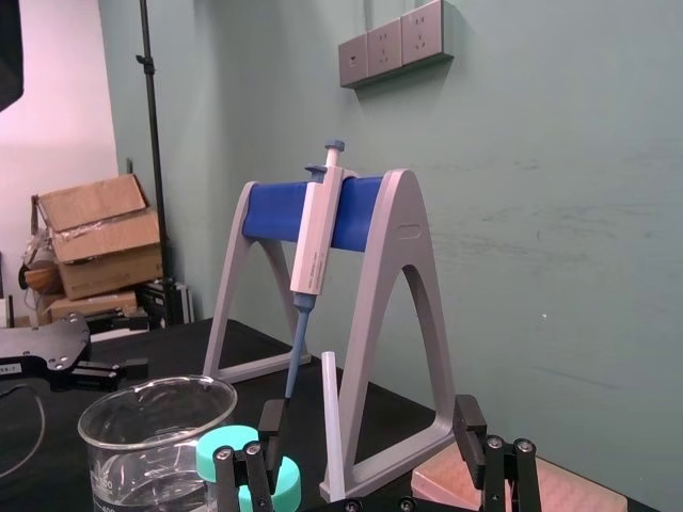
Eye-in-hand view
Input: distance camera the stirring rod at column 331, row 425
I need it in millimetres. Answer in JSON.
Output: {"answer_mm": 198}
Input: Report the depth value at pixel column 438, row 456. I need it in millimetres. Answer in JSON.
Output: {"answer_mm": 318}
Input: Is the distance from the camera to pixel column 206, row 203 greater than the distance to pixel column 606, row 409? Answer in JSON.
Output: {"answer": true}
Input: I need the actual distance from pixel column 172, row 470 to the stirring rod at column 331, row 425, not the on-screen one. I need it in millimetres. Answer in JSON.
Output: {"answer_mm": 103}
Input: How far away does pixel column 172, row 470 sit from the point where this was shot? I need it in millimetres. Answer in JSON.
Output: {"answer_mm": 232}
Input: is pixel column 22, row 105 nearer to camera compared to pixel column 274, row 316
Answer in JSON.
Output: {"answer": false}
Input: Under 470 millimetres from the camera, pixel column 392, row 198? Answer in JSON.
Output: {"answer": true}
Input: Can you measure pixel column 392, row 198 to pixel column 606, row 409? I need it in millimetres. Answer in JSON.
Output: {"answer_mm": 512}
